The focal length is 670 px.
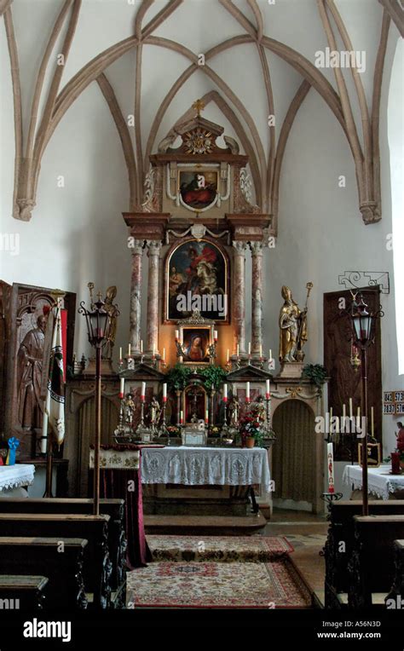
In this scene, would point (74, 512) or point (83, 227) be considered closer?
point (74, 512)

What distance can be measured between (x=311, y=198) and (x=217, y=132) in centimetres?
297

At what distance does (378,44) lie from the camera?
14.4 meters

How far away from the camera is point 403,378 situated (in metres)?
13.2

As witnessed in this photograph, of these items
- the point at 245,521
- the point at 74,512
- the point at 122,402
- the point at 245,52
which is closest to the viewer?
the point at 74,512

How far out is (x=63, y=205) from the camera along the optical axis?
16844 millimetres

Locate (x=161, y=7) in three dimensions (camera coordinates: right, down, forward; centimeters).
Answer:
(-99, -781, 1633)

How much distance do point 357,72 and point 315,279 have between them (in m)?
4.92

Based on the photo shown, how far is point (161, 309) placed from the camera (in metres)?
16.1

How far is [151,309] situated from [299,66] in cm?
695

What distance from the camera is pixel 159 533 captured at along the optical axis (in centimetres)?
1146

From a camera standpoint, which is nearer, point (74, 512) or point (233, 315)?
point (74, 512)

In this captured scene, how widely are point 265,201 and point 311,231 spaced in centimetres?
165

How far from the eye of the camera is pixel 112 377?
1564 centimetres

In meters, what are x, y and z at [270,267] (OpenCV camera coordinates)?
(1.84, -1.56, 17.81)

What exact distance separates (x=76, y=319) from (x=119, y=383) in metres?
2.11

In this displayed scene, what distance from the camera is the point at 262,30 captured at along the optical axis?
1645 cm

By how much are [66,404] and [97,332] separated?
863cm

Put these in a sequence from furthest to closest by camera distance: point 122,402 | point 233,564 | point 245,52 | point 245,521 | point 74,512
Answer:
point 245,52 → point 122,402 → point 245,521 → point 233,564 → point 74,512

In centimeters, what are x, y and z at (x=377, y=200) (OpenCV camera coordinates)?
(390, -278, 1484)

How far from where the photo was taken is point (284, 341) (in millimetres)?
15664

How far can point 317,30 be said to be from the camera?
1550cm

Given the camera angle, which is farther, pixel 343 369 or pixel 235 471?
pixel 343 369
